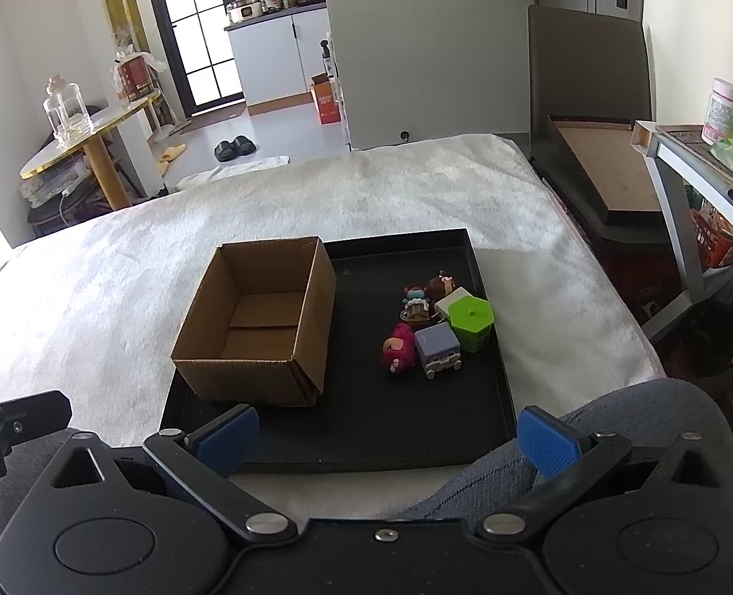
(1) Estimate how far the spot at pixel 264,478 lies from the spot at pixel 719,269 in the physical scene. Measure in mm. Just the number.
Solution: 861
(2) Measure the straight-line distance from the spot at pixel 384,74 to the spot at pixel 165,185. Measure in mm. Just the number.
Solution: 1349
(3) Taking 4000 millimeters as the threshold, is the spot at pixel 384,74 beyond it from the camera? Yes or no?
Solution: no
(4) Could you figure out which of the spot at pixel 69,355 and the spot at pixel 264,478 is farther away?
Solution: spot at pixel 69,355
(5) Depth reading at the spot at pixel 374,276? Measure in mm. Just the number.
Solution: 591
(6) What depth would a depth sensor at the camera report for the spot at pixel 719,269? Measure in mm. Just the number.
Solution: 565
